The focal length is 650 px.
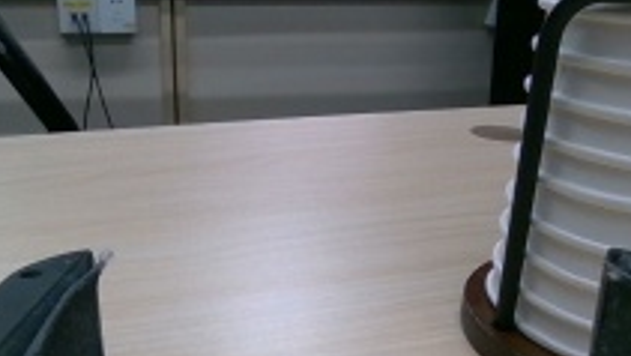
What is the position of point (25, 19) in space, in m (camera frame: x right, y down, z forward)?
(-0.648, -0.352, 1.454)

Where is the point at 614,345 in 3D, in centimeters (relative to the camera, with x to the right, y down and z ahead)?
(4.3, 2.4, 9.3)

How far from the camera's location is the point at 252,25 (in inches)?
65.02

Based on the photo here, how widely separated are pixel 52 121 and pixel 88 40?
0.93 meters

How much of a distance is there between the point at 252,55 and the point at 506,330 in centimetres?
151.3

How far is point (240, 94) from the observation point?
1.70 metres

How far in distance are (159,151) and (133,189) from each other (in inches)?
3.10

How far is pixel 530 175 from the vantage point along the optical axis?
0.686 feet

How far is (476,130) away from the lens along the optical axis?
542mm

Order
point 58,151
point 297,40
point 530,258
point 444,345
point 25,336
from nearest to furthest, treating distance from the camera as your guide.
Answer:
point 25,336 < point 530,258 < point 444,345 < point 58,151 < point 297,40

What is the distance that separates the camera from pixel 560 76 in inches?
7.90

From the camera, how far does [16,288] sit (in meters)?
0.08

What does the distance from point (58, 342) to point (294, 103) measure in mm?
1692

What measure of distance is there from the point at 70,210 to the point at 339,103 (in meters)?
1.47

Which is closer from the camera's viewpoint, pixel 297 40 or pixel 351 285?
pixel 351 285

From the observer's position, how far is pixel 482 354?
23.0cm

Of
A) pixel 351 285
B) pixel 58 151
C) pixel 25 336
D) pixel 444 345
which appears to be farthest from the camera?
pixel 58 151

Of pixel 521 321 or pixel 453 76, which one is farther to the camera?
pixel 453 76

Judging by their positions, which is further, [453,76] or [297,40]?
[453,76]

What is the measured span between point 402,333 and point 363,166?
0.689 feet

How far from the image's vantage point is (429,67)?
1807mm

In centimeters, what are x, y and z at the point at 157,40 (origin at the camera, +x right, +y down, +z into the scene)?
(-38.4, -32.9, 158.9)

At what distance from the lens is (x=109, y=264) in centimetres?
28.9
